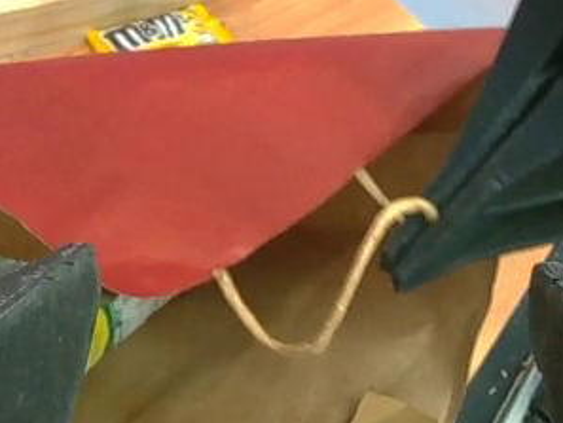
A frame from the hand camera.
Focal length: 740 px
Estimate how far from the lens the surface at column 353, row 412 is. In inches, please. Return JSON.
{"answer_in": 13.9}
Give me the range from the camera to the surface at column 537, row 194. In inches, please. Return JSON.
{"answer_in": 9.4}
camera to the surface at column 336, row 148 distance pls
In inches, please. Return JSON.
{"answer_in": 11.1}
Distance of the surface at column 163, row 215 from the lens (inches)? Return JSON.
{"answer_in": 10.5}
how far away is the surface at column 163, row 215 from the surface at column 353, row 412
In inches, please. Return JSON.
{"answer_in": 5.8}
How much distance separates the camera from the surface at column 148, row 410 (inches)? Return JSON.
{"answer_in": 15.9}
